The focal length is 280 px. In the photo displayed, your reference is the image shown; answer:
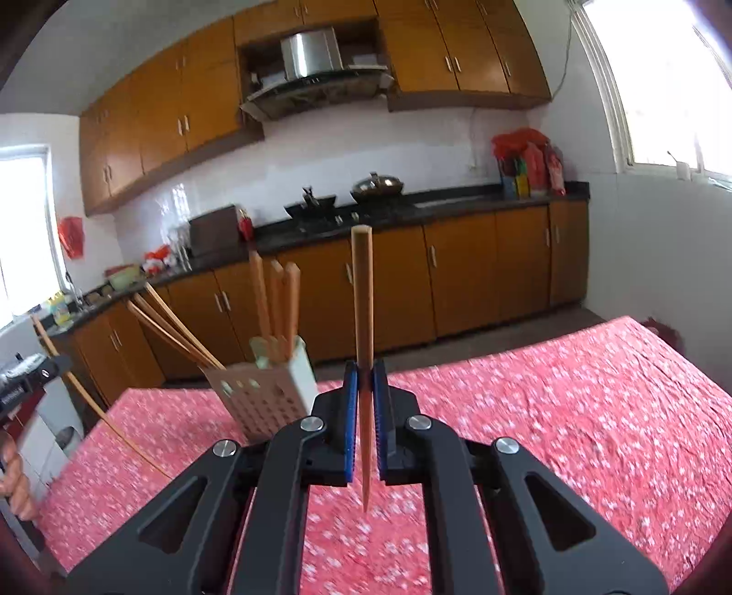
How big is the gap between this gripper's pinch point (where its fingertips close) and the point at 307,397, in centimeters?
22.2

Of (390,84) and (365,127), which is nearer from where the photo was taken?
(390,84)

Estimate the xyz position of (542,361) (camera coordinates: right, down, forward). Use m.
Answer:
(0.305, 0.111, 0.409)

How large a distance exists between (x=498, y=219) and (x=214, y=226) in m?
1.881

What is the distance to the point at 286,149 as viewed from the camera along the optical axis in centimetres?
172.7

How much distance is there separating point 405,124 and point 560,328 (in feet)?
5.623

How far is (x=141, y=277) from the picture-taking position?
1737mm

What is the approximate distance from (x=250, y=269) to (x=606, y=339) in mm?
1508

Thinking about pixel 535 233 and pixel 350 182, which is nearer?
pixel 535 233

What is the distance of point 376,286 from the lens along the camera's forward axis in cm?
149.0

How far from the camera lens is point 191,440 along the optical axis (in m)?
0.364

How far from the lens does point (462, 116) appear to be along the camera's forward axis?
1.676 metres

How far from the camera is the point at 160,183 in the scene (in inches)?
67.37

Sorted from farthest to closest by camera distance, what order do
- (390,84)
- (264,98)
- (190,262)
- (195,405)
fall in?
(190,262), (390,84), (264,98), (195,405)

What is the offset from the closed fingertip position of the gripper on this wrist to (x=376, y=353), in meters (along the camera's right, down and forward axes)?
(0.064, 0.290, 1.515)

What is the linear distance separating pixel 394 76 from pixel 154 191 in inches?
79.49

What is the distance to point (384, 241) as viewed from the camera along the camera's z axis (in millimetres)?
1411

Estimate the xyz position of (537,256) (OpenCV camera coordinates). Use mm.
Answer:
(1031, -245, 1457)

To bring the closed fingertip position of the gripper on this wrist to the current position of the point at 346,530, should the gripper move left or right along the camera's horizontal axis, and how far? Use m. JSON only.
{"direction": "left", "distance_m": 0.022}

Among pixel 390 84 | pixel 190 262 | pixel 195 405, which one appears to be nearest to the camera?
pixel 195 405

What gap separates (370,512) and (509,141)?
2.159 meters

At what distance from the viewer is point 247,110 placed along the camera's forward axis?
130.8cm

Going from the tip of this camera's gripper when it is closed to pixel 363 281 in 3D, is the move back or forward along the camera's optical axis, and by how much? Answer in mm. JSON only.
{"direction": "back", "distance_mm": 29}

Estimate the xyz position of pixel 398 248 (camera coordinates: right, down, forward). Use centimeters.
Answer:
(16.6, -24.9, 142.4)

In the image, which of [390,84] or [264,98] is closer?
[264,98]

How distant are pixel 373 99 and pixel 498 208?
1.154 m

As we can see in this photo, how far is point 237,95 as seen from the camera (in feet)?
4.086
